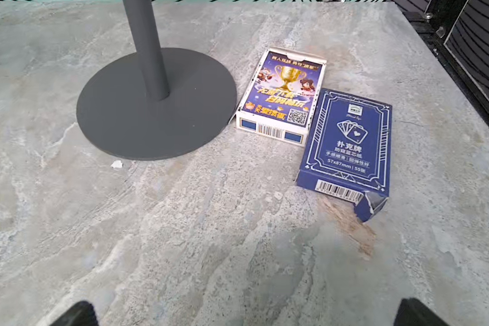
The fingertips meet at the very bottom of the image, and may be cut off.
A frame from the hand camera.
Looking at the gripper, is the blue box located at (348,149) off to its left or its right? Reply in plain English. Aligning the TCP with the blue box located at (348,149) requires a shift to the right.
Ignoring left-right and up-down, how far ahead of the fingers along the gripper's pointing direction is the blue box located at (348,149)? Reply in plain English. Projected onto the approach axis, the distance from the fingertips to the blue box located at (348,149) comes to 0.140 m.
